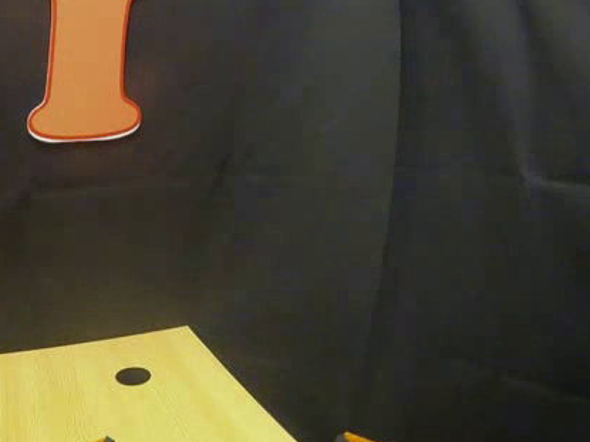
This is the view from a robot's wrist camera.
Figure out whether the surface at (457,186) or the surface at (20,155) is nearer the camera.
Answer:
surface at (20,155)
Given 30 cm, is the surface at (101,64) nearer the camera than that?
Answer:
No
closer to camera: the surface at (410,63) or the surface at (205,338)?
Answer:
surface at (410,63)
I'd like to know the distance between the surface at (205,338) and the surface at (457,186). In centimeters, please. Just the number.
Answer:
54.7
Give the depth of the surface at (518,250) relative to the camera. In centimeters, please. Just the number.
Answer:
60.4
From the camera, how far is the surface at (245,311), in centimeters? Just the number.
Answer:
81.0
